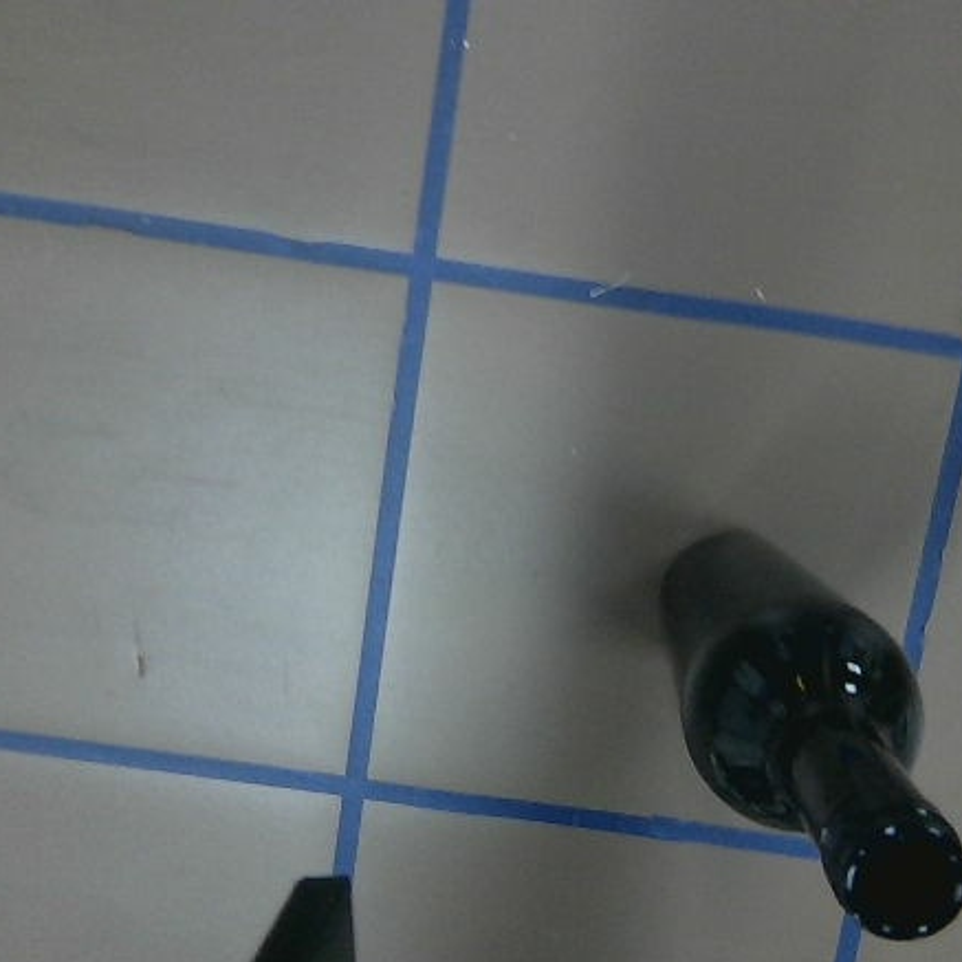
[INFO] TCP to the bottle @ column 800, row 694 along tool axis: 0.13 meters.
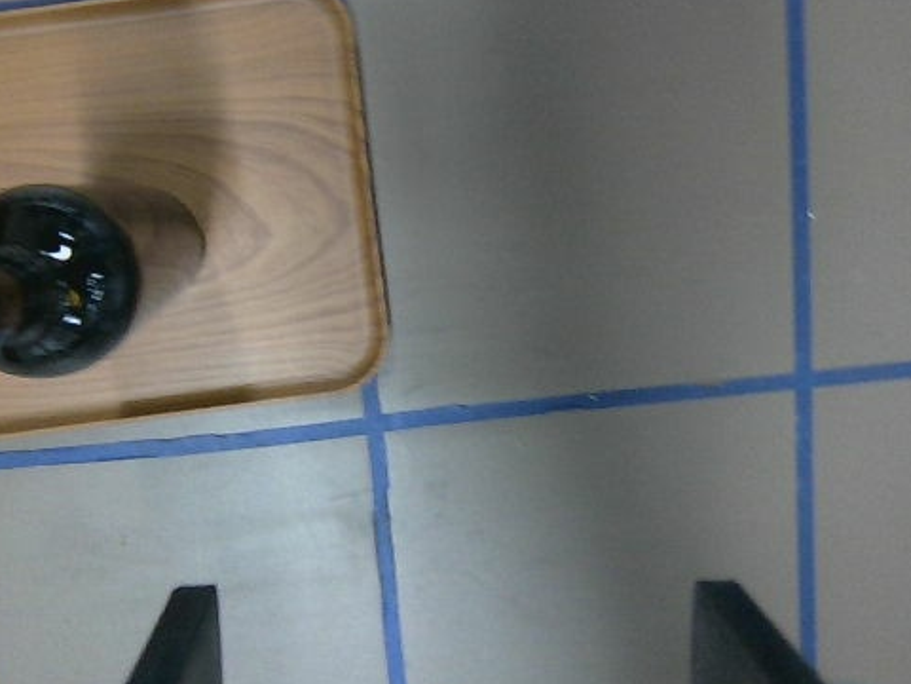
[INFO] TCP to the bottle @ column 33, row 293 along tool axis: 0.13 meters.
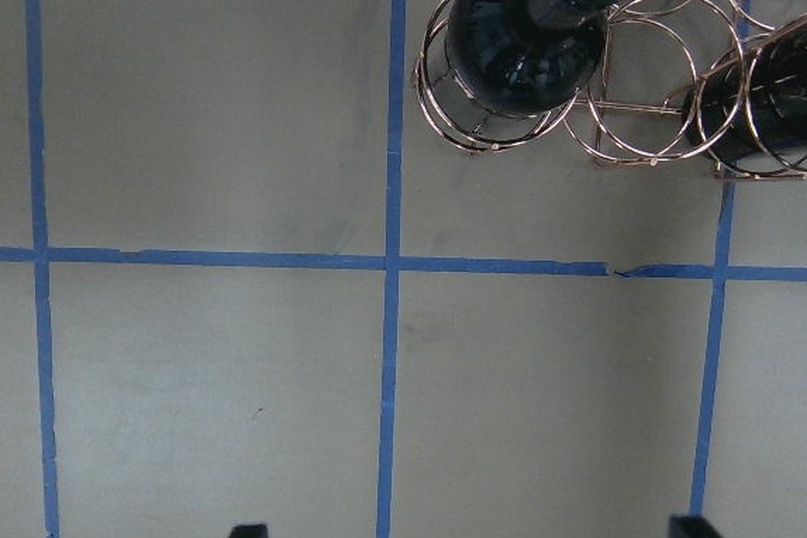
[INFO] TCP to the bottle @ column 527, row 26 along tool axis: 0.11 meters.
